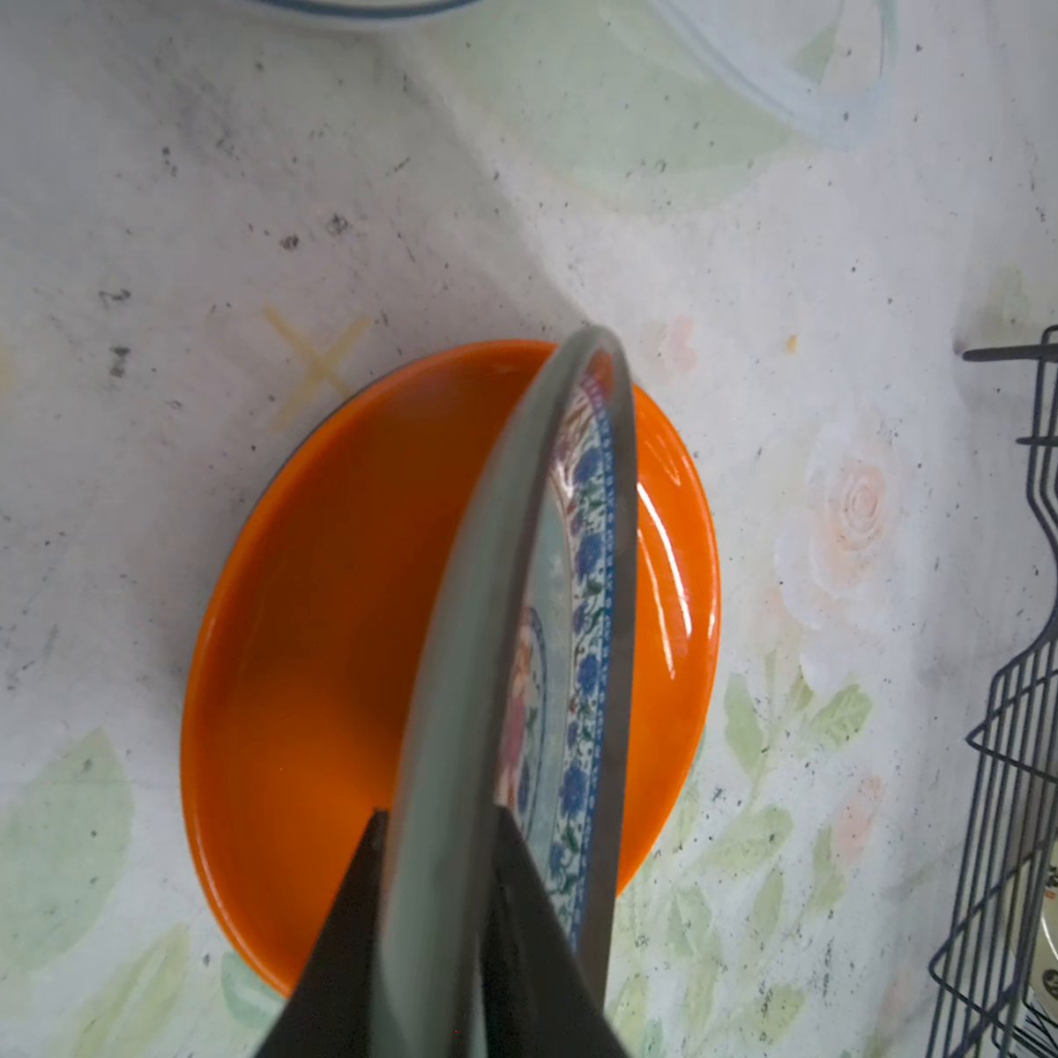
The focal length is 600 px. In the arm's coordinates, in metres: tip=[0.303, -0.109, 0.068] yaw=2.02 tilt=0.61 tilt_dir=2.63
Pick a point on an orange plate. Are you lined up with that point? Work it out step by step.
Orange plate: pixel (308, 651)
Where the gripper would land if it went straight down: (317, 707)
Error right in the picture ≈ -0.007 m
Error up in the picture ≈ 0.019 m
Picture right, in the arm's axes = (cos(yaw), sin(yaw)) = (cos(2.02), sin(2.02)) = (-0.434, 0.901)
Picture up, in the arm's axes = (-sin(yaw), cos(yaw)) = (-0.901, -0.434)
Move = error right × picture right + error up × picture up = -0.007 × (-0.434, 0.901) + 0.019 × (-0.901, -0.434) = (-0.014, -0.015) m
Goal = tip + move = (0.303, -0.109) + (-0.014, -0.015) = (0.289, -0.124) m
Length of the move = √((-0.014)² + (-0.015)²) = 0.021 m
Lined up (within 0.02 m)? 0.021 ≥ 0.02, so no
